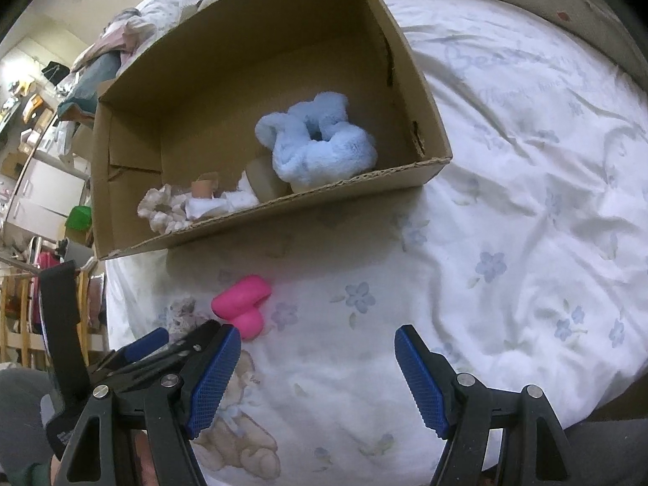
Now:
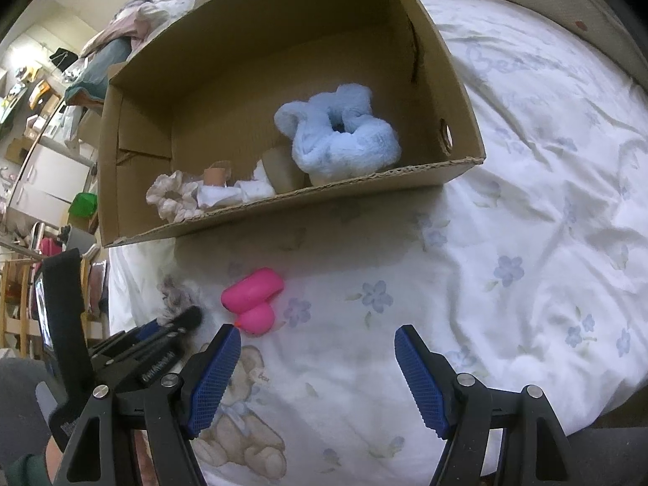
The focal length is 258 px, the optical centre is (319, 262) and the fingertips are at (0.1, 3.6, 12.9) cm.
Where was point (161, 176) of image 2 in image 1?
[151, 190]
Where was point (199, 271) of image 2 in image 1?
[191, 280]
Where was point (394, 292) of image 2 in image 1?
[376, 292]
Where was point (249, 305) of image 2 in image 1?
[238, 311]
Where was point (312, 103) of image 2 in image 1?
[291, 113]
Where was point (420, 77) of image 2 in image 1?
[393, 81]
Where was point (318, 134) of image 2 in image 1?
[295, 143]
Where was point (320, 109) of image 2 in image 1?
[298, 119]
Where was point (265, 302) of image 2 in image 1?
[253, 307]
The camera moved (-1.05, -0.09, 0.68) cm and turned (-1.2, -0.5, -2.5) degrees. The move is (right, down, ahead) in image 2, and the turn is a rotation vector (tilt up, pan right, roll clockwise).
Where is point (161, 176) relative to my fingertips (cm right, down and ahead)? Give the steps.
Same point in image 1: (151, 190)
Lens distortion: too large to triangulate
Depth ≈ 18.9 cm
Right of the camera ≈ -14.1 cm
Down from the camera ≈ -7.7 cm
Offset = (right, down, depth) − fingertips = (-14.1, -7.7, 18.9) − (0.1, 3.6, 12.9) = (-14.2, -11.3, 6.0) cm
Would closing now pinch that exact spot? no
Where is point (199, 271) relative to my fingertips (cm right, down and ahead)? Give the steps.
Same point in image 1: (191, 280)
Lens distortion: small
Corrected for the turn = (191, 280) rotated by (1.2, 0.5, 2.5) degrees = (193, 269)
Parallax in x = 193 − 199 = -6 px, too small to triangulate
Depth ≈ 23.1 cm
Right of the camera ≈ -11.7 cm
Down from the camera ≈ 0.9 cm
Offset = (right, down, depth) − fingertips = (-11.7, 0.9, 23.1) − (0.1, 3.6, 12.9) = (-11.8, -2.7, 10.2) cm
Would closing now pinch that exact spot? no
